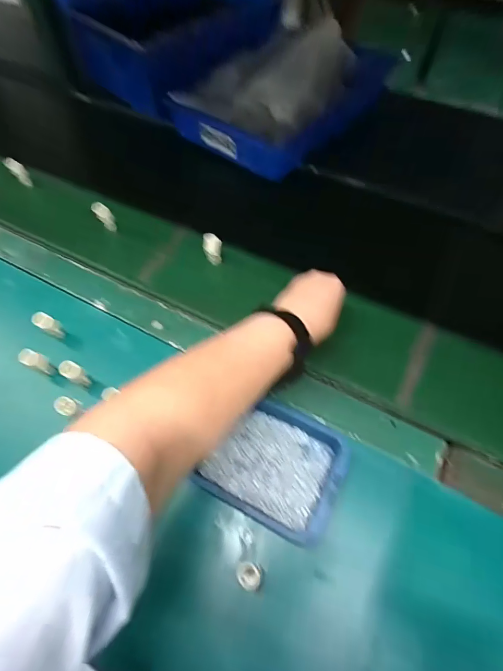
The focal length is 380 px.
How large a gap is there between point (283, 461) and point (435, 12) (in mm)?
2154

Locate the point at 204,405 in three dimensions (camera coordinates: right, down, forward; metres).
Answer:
(-0.035, 0.051, 0.276)

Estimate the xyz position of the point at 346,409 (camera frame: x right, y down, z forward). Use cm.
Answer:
(11.6, 9.0, 45.6)

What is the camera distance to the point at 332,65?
0.776m

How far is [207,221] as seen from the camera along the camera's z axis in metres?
0.797

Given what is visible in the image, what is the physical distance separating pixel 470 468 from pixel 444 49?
2.068m

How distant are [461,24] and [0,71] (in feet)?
6.727

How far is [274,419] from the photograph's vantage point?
446 mm

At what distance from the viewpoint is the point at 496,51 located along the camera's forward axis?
166.6 centimetres

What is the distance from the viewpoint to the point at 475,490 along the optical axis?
0.409m

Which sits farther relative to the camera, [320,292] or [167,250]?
[167,250]

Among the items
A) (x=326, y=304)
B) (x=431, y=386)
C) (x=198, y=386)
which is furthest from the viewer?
(x=431, y=386)

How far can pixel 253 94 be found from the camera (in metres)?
0.719

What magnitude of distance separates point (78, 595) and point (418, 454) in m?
0.361

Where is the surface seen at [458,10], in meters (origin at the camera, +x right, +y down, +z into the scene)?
(0.897, -1.407, 1.624)

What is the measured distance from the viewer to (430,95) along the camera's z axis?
1.859 m

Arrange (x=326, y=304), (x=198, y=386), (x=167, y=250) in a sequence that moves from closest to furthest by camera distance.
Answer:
1. (x=198, y=386)
2. (x=326, y=304)
3. (x=167, y=250)

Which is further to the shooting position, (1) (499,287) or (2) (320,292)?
(1) (499,287)

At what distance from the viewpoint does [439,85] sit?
1.828 meters

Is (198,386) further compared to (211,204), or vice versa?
(211,204)

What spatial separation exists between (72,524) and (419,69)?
232.2cm

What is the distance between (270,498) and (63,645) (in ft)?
0.830

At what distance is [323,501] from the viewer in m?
0.390
